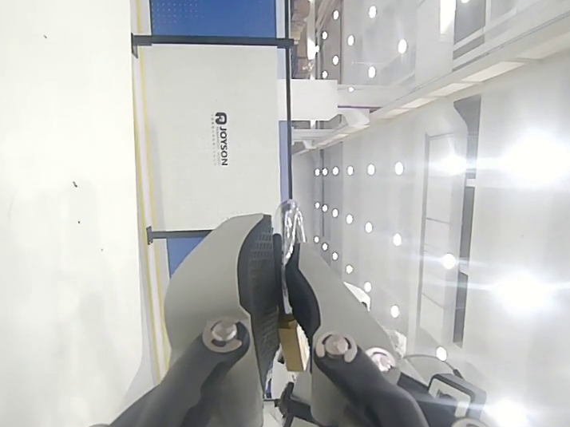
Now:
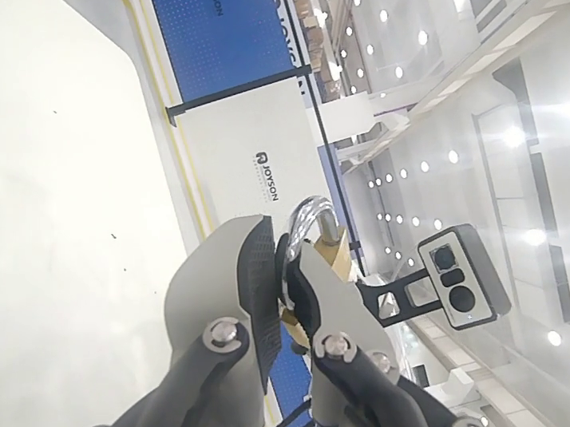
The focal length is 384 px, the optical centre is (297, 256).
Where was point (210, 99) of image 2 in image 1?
[181, 40]
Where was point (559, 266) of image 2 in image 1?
[461, 292]
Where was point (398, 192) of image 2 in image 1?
[341, 187]
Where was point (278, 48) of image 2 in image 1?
[265, 10]
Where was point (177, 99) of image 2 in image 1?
[146, 29]
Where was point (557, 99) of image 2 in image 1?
[502, 142]
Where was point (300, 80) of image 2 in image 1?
[280, 51]
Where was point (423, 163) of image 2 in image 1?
[370, 165]
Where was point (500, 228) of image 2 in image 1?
[421, 245]
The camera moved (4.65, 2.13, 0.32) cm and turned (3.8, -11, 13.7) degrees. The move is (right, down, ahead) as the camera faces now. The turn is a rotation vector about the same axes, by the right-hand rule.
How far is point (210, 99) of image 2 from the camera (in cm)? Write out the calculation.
Same point in image 1: (181, 40)
Lens distortion: small
Corrected for the turn = (181, 40) rotated by (-3.8, 11, -13.7) degrees = (219, 104)
Parallax in x = 219 - 210 = 9 px, too small to triangulate
Depth by eye: about 312.5 cm
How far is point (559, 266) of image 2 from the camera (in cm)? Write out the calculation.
Same point in image 1: (461, 292)
Lens distortion: too large to triangulate
Depth by eye: about 412.1 cm
